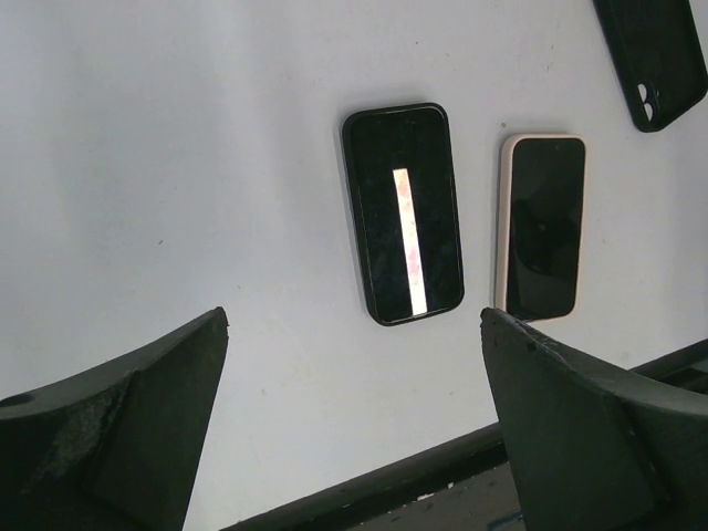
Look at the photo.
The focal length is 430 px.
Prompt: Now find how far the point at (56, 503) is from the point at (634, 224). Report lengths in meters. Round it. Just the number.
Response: 0.44

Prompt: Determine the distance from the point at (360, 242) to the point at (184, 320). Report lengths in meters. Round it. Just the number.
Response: 0.13

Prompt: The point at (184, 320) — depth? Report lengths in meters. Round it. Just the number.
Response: 0.28

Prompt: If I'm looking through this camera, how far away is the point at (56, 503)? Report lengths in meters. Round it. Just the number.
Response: 0.07

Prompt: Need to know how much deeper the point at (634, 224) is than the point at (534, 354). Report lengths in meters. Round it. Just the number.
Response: 0.28

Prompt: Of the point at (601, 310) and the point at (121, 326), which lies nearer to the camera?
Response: point at (121, 326)

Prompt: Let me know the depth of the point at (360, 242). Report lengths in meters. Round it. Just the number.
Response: 0.30

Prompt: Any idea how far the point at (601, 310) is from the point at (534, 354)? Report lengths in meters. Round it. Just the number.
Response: 0.34

